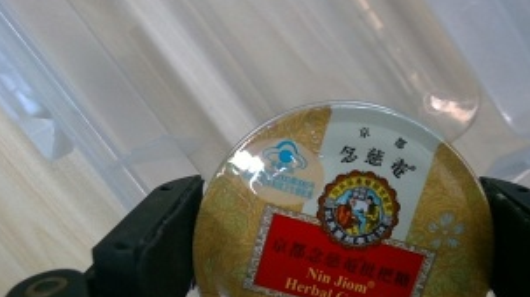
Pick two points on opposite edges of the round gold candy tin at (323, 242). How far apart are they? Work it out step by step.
Real size ≈ 6.6 cm
Edge pixels: (195, 242), (490, 242)
Apparent size = 490 − 195 = 295 px
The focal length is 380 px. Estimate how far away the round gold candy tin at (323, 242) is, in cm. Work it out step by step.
Depth = focal length × real size / apparent size = 380 × 6.6 / 295 = 8.5 cm
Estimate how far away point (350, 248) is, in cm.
8.3
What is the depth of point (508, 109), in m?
0.244
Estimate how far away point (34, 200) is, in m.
0.226
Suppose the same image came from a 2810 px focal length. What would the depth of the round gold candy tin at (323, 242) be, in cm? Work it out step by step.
Depth = focal length × real size / apparent size = 2810 × 6.6 / 295 = 62.9 cm
